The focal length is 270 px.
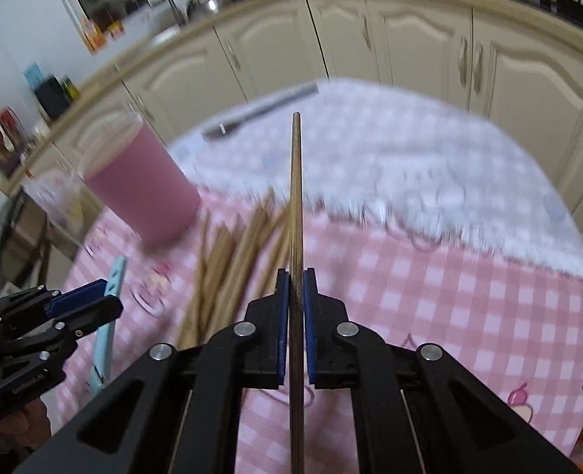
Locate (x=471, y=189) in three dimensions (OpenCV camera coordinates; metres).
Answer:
(0.146, -0.035, 0.182)

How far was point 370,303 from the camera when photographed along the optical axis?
17.0 centimetres

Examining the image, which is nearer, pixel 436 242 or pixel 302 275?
pixel 302 275

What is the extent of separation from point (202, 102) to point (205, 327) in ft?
3.648

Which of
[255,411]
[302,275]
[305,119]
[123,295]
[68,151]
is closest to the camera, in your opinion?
[302,275]

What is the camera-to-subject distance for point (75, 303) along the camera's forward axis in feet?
0.511

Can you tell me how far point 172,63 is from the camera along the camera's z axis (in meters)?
0.847

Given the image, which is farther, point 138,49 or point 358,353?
point 138,49

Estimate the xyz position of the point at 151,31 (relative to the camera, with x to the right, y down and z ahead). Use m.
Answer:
(-0.825, -1.148, 1.066)

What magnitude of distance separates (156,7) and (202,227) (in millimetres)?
1505

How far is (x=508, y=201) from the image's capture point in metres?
0.166

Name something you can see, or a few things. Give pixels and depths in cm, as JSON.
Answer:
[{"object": "cup", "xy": [145, 189], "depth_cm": 20.8}, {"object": "white cloth", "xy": [426, 158], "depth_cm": 21.1}, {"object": "dark spoon", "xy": [259, 110], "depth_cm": 34.0}]

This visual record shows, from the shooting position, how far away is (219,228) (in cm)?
24.4

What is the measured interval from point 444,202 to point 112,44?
178.8 centimetres

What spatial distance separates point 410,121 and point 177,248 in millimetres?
270

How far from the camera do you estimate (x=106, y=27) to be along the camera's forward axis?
93.5cm

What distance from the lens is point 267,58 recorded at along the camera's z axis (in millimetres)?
1004

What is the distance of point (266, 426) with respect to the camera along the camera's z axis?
14.4 centimetres
